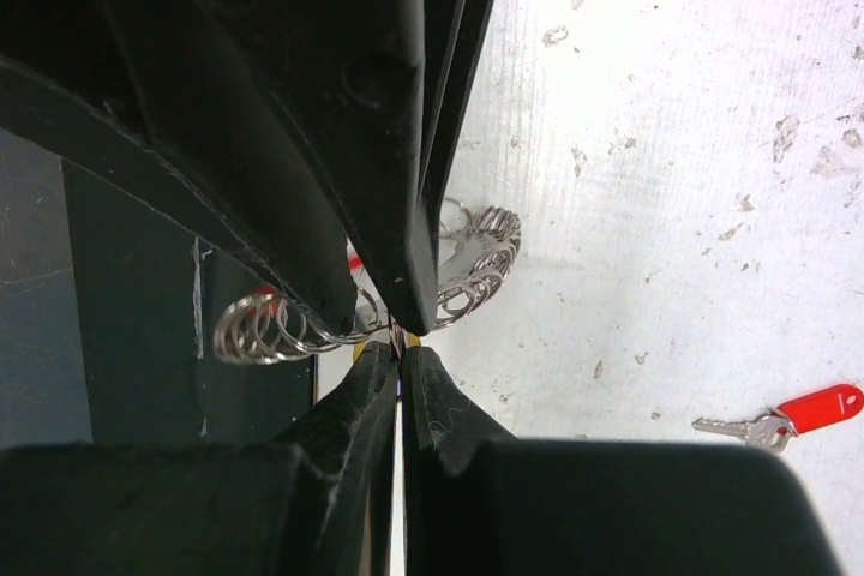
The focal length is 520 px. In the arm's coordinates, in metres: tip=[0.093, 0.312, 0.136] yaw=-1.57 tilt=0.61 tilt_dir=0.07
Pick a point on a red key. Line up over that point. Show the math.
Red key: pixel (831, 405)
Going straight down, the gripper lands at: (415, 256)
Offset right in the image ~ 0.232 m
Offset up in the image ~ -0.082 m
Image right, in the arm's axes = (cos(yaw), sin(yaw)) = (cos(-1.57), sin(-1.57)) = (0.001, -1.000)
Image up, in the arm's axes = (-sin(yaw), cos(yaw)) = (1.000, 0.001)
Move = offset right * image right + offset up * image up = 0.232 * (0.001, -1.000) + (-0.082) * (1.000, 0.001) = (-0.082, -0.232) m
Target = tip + move = (0.093, 0.312) + (-0.082, -0.232) = (0.011, 0.080) m
Length of the move = sqrt((-0.082)**2 + (-0.232)**2) = 0.246 m
Lined up before moving (within 0.02 m)? 0.246 >= 0.02, so no
